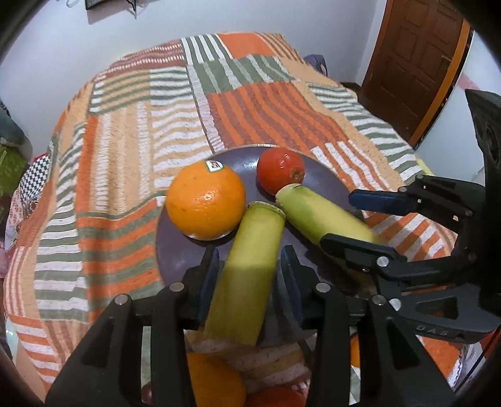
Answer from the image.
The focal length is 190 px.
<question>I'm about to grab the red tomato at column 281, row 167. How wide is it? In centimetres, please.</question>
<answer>4.5 centimetres.</answer>
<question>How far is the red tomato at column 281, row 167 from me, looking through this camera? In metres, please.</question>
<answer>0.164 metres.</answer>
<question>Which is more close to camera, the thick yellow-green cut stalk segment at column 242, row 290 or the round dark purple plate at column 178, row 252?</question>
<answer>The thick yellow-green cut stalk segment.</answer>
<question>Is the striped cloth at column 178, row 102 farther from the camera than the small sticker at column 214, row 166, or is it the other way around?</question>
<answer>The striped cloth.</answer>
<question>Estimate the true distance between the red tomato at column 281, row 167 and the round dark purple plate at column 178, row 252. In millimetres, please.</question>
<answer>116 millimetres.</answer>
